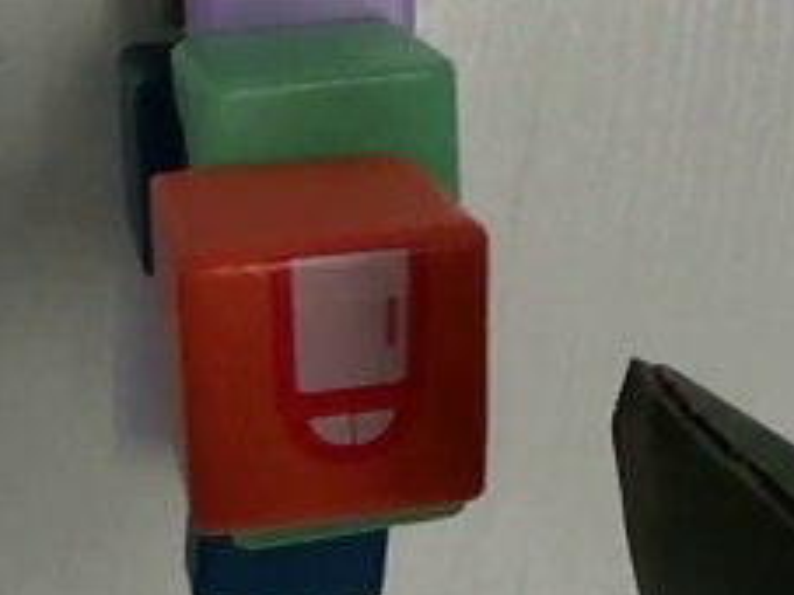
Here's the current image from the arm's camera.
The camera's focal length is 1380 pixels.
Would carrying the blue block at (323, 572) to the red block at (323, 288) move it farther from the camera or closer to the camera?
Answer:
closer
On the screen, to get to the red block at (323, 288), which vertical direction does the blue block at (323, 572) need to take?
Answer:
up
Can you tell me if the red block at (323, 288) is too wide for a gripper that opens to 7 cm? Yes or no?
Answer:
no
